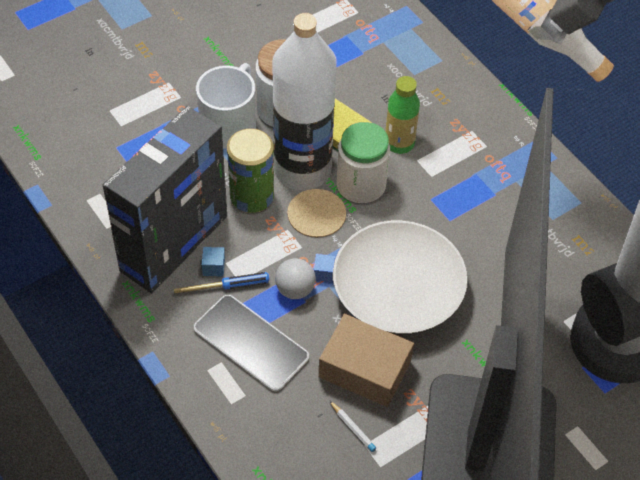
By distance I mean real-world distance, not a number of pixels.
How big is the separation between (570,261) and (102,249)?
678 mm

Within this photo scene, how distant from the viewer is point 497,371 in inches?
55.52

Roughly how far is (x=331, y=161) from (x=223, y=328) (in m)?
0.319

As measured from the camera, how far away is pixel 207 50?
2.047 metres

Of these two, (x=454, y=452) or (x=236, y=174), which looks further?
(x=236, y=174)

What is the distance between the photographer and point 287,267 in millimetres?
1744

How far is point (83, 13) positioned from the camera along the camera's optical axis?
208.8cm

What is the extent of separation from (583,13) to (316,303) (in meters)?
0.551

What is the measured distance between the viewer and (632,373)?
66.40 inches

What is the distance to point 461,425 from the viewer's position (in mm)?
1661

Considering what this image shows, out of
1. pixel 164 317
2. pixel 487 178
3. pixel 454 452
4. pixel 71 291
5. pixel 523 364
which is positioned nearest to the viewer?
pixel 523 364

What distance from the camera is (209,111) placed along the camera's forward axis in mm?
1869

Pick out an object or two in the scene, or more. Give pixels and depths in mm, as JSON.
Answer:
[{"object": "ball", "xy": [295, 278], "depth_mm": 1736}, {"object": "phone", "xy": [251, 342], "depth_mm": 1727}]

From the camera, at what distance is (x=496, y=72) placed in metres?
3.178

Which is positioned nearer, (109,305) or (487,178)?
(109,305)

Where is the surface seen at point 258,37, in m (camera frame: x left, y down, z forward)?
(0.101, -0.332, 2.066)

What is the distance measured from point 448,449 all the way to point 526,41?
182.0 centimetres

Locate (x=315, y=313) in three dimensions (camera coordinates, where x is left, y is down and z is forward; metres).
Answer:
(0.006, 0.103, 1.766)
